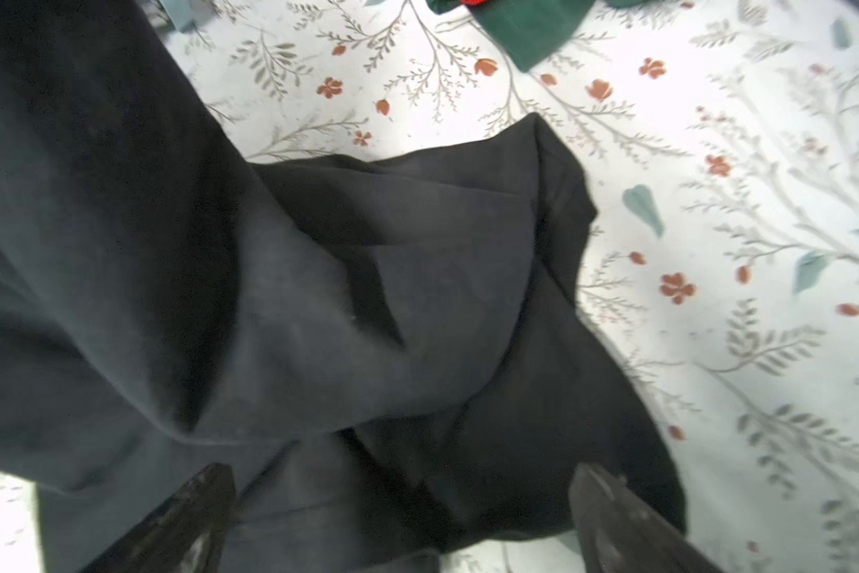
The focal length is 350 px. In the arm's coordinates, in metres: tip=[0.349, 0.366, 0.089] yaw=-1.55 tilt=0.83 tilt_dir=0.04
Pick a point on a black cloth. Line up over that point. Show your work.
Black cloth: at (315, 323)
Going straight down, the gripper lands at: (404, 460)
Offset right in the image ≈ -0.027 m
Offset up in the image ≈ 0.043 m
Image right, in the arm's axes = (cos(yaw), sin(yaw)) = (cos(-1.55), sin(-1.55)) = (0.021, -1.000)
Image up, in the arm's axes = (-sin(yaw), cos(yaw)) = (1.000, 0.021)
Move = offset right × image right + offset up × image up = -0.027 × (0.021, -1.000) + 0.043 × (1.000, 0.021) = (0.042, 0.028) m
Goal = tip + move = (0.349, 0.366) + (0.042, 0.028) = (0.391, 0.394) m
Distance to move = √(0.042² + 0.028²) = 0.050 m
Lined up already (within 0.02 m)? 0.050 ≥ 0.02, so no
